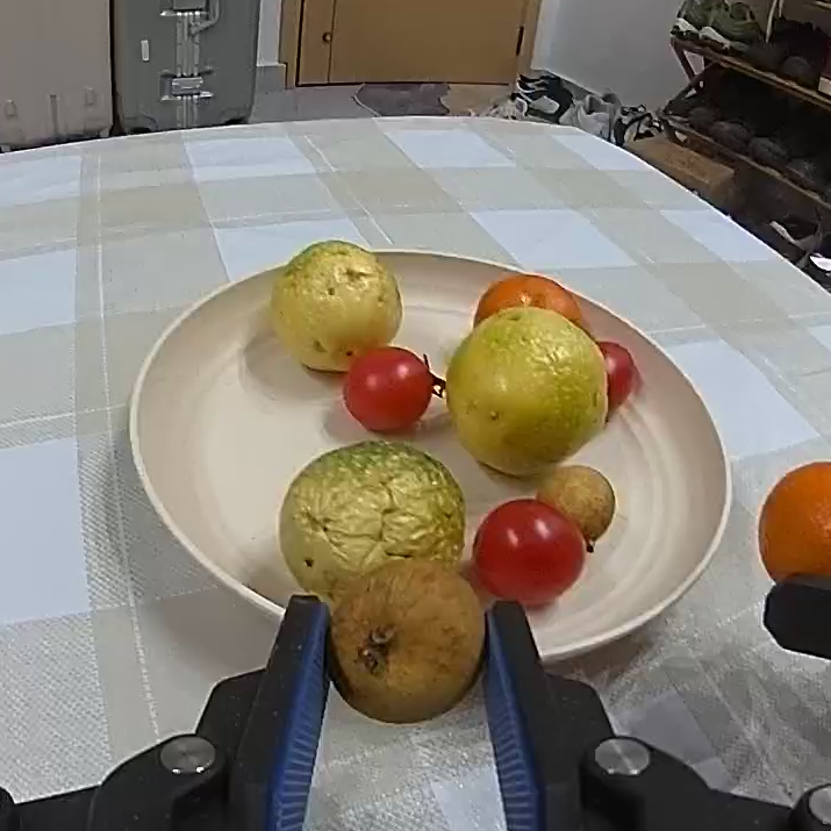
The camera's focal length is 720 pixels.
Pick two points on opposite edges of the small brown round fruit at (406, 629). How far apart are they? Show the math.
Real size ≈ 2.9 cm
Edge pixels: (406, 558), (406, 723)
Size in pixels = 723 - 558 = 165 px
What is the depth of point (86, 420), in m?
0.265
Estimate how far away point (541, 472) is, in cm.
26.3
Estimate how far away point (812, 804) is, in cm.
6.3
